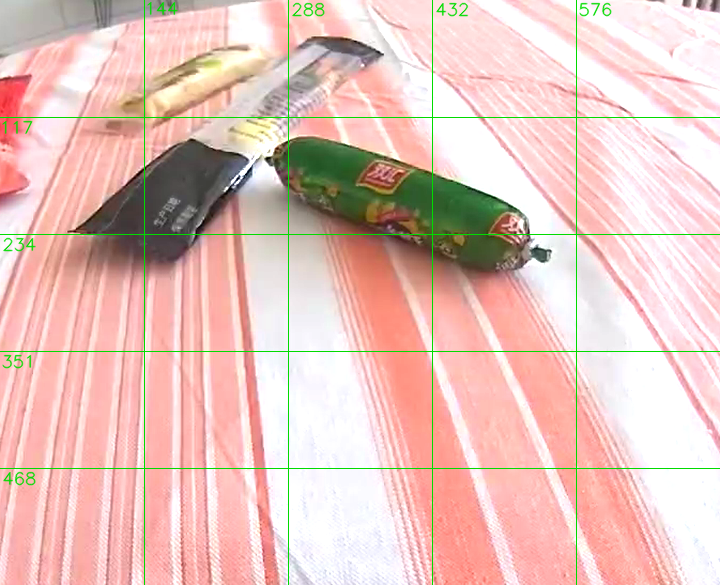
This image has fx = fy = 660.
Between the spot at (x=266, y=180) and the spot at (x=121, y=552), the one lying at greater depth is the spot at (x=266, y=180).
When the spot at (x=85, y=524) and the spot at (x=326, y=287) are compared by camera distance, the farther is the spot at (x=326, y=287).
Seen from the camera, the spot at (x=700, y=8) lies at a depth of 1.880 metres.
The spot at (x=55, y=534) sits 0.130 metres from the camera.
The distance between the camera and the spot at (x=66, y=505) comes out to 0.137 metres.
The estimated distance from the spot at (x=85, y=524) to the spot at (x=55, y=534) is 0.008 metres.
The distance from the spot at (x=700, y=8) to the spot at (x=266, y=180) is 2.217 metres.
